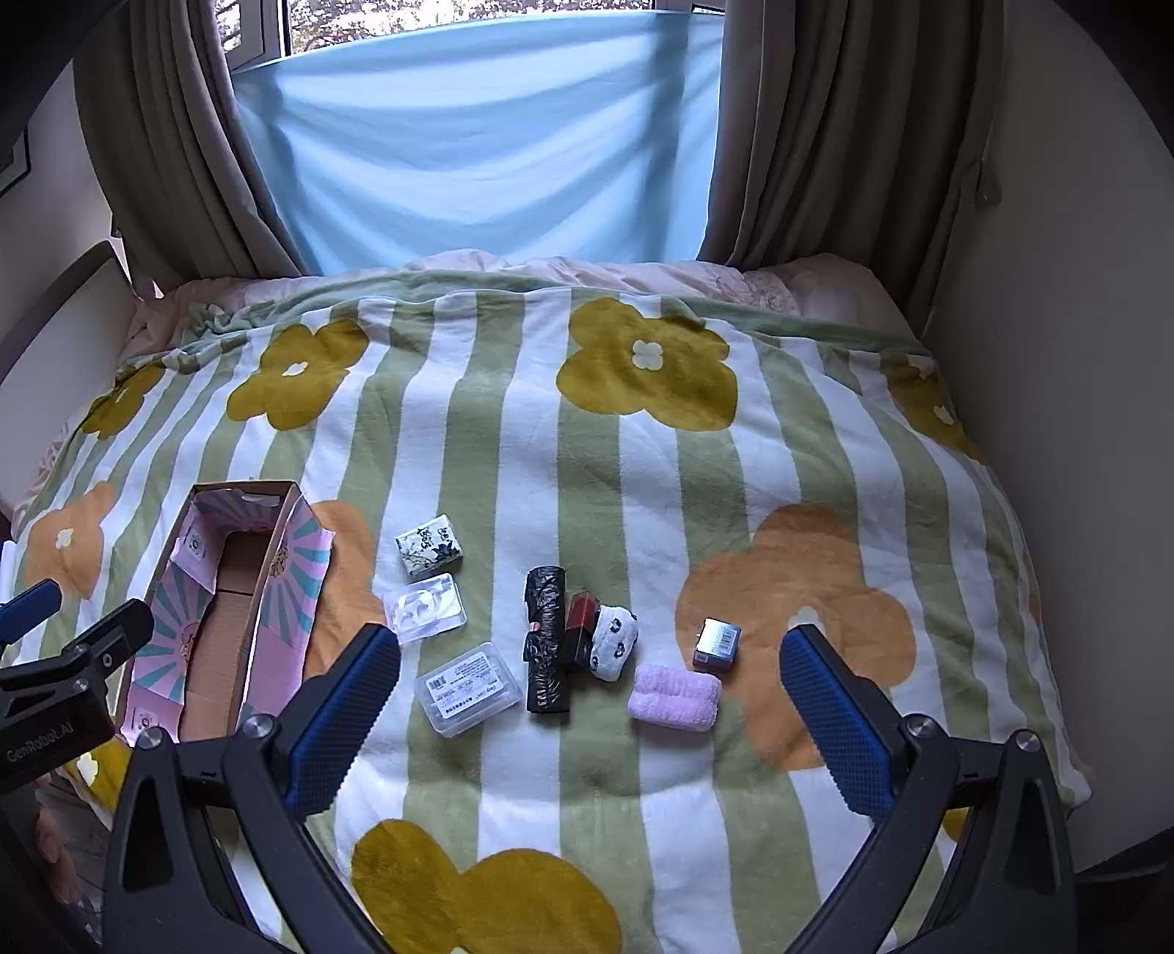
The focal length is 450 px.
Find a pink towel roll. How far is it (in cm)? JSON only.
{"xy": [676, 696], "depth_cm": 35.0}
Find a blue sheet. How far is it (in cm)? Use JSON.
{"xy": [478, 147], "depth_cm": 74.7}
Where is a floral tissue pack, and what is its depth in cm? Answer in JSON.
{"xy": [431, 544], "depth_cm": 44.5}
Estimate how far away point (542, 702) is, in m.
0.35
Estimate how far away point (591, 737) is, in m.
0.35
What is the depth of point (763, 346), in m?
0.58
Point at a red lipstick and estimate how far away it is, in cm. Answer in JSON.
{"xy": [582, 621], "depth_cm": 38.2}
